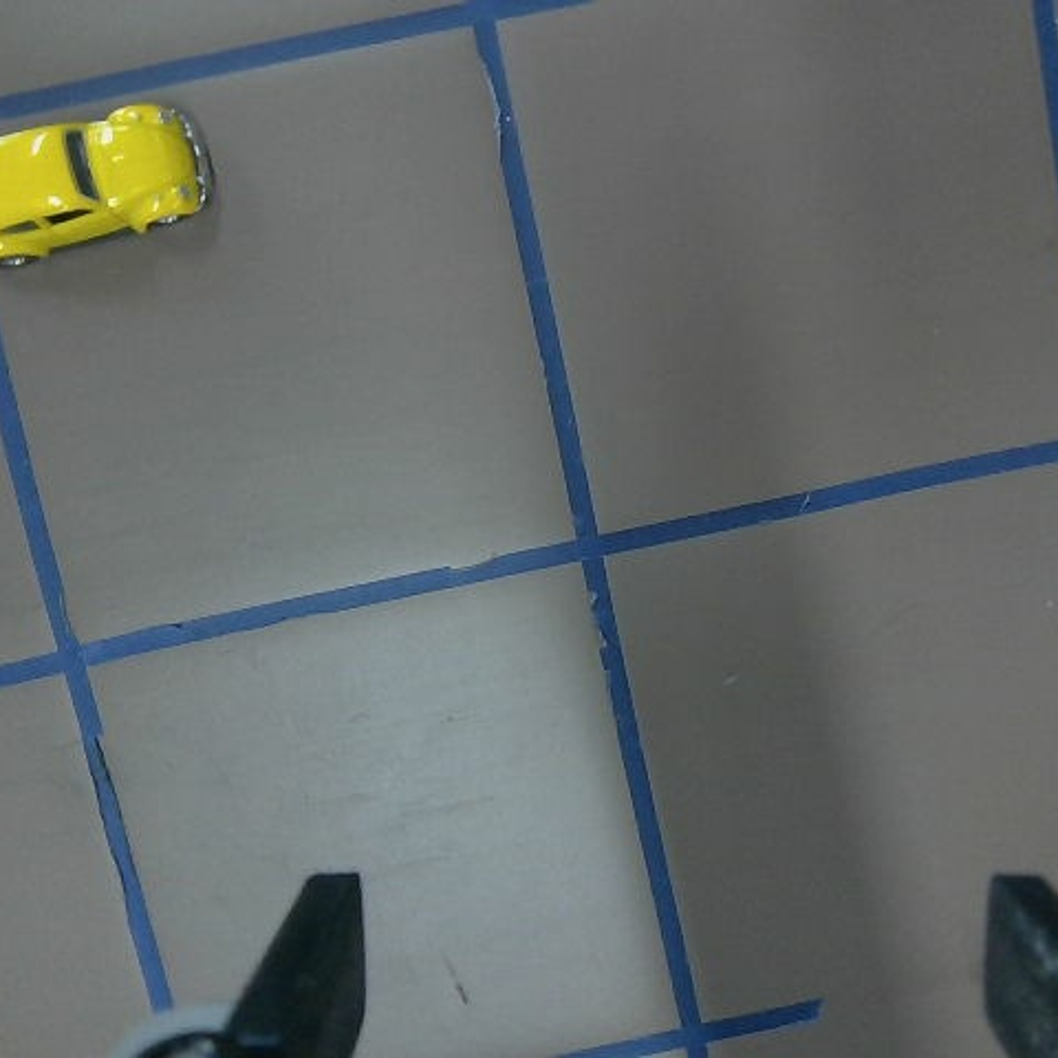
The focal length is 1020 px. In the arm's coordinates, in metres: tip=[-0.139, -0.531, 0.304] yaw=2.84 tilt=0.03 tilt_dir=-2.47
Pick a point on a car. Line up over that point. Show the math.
Car: at (31, 192)
Spot straight below the gripper: (605, 602)
Offset right in the image ≈ -0.231 m
Offset up in the image ≈ 0.175 m
Image right, in the arm's axes = (cos(yaw), sin(yaw)) = (cos(2.84), sin(2.84)) = (-0.955, 0.297)
Image up, in the arm's axes = (-sin(yaw), cos(yaw)) = (-0.297, -0.955)
Move = offset right · image right + offset up · image up = -0.231 · (-0.955, 0.297) + 0.175 · (-0.297, -0.955) = (0.169, -0.236) m
Goal = tip + move = (-0.139, -0.531) + (0.169, -0.236) = (0.030, -0.767) m
Distance to move = √(0.169² + (-0.236)²) = 0.290 m
Lined up before moving (within 0.02 m)? 0.290 ≥ 0.02, so no
